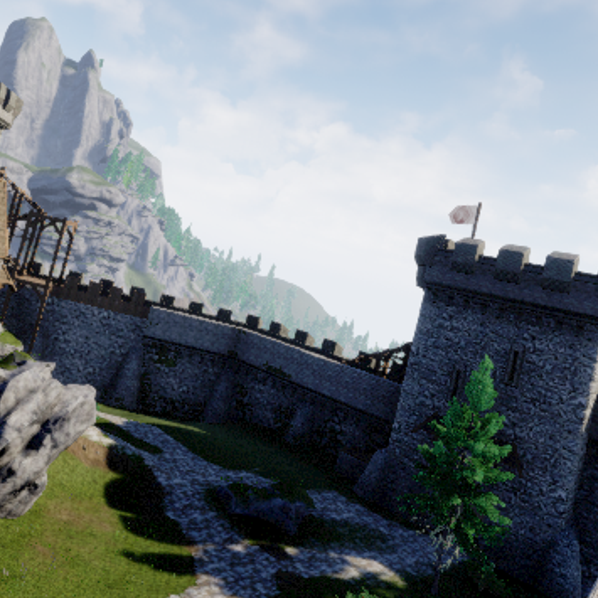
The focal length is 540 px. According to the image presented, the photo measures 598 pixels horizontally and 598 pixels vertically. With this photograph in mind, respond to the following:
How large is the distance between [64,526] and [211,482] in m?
9.64

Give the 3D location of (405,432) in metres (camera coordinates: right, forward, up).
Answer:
(6.41, 35.95, -8.09)

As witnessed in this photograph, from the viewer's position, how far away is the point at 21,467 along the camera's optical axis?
18.7m

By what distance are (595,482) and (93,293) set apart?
38.1 metres

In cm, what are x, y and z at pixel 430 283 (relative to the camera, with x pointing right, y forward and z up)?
(815, 3546, 117)

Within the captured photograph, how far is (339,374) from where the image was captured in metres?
42.4

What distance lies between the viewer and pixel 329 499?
33.9 meters

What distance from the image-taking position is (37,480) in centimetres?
2043

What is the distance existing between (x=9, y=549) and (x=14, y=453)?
10.7 ft

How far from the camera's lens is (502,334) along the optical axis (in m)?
33.3

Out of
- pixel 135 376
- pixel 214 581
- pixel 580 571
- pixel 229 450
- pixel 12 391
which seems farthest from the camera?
pixel 135 376

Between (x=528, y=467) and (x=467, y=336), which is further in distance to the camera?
(x=467, y=336)

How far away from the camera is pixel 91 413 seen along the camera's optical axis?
69.9ft

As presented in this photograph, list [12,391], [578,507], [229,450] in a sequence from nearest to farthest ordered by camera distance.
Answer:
[12,391] → [578,507] → [229,450]

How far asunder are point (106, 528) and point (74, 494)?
7.33ft

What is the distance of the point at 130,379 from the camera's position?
152 ft

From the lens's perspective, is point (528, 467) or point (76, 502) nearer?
point (76, 502)

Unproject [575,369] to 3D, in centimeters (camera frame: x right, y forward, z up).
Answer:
(1450, 3118, -352)

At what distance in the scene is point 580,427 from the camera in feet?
102

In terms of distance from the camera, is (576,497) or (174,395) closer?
(576,497)

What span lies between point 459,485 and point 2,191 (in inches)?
938

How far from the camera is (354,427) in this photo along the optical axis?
41848mm

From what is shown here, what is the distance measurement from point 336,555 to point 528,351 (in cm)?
1530
